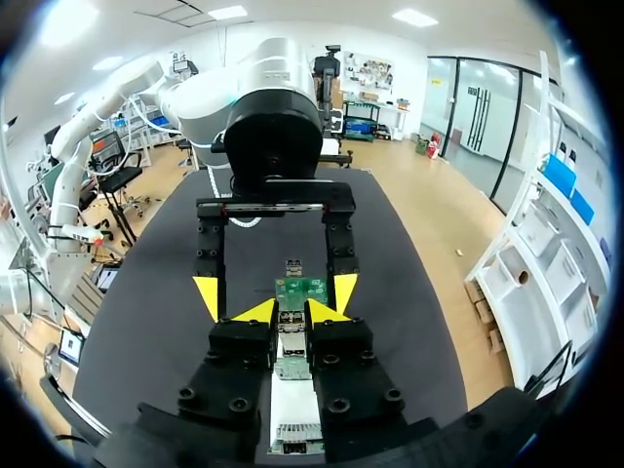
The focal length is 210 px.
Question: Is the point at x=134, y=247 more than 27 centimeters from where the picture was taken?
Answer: yes

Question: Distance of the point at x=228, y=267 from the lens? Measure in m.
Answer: 0.371 meters

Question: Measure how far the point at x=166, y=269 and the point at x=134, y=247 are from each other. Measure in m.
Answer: 0.151 meters

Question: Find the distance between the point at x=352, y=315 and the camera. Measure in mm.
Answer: 300 millimeters

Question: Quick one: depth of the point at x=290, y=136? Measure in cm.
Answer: 11.9 centimeters

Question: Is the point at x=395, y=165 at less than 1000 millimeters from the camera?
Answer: no

